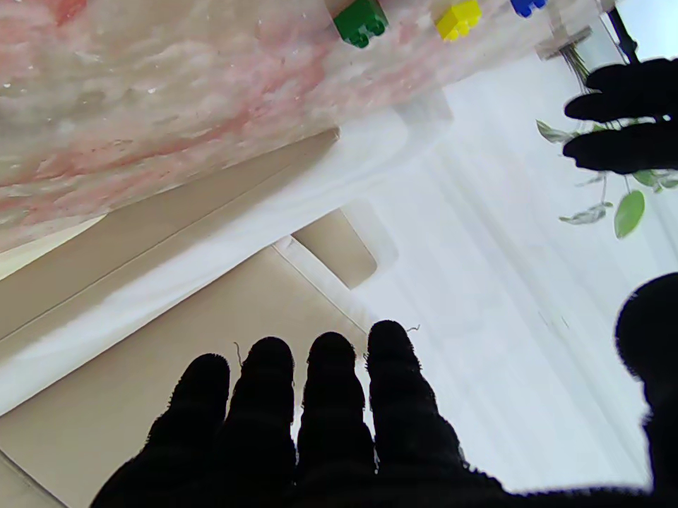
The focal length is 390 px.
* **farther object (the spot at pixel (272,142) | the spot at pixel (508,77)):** the spot at pixel (508,77)
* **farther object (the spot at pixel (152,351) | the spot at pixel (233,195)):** the spot at pixel (233,195)
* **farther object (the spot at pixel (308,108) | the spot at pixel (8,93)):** the spot at pixel (308,108)
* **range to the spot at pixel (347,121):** 60.8 cm
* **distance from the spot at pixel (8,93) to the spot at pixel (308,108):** 30.6 cm
